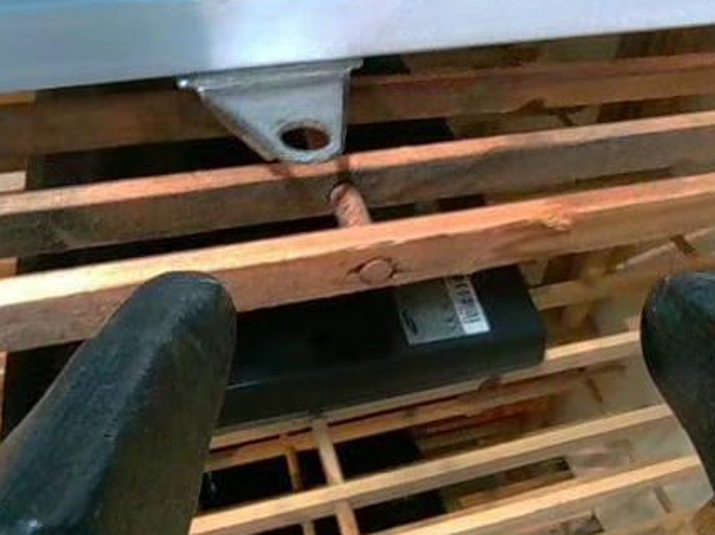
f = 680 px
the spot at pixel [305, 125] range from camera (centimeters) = 17.2
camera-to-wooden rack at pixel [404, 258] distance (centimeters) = 15.8
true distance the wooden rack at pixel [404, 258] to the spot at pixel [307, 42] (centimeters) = 6.9
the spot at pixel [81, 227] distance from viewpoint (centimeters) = 16.1
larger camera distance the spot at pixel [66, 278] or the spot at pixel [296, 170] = spot at pixel [296, 170]
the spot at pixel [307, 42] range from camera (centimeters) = 18.3
